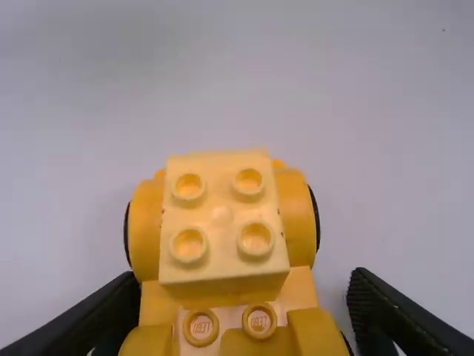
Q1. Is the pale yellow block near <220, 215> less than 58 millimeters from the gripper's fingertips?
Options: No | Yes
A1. Yes

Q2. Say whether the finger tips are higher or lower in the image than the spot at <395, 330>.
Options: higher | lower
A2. higher

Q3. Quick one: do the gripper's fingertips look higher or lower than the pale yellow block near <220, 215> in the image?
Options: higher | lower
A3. lower

